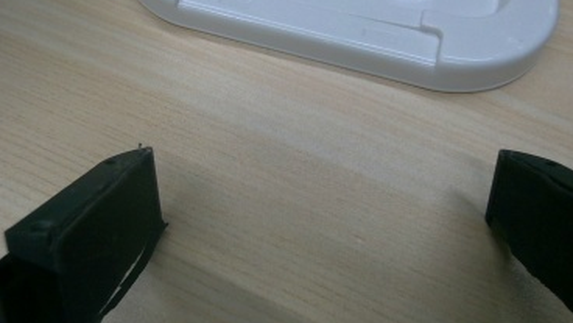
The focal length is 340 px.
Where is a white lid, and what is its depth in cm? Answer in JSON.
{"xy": [352, 3], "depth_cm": 12.7}
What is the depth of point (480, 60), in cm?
10.7
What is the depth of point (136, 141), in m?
0.11
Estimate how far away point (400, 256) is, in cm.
9.2
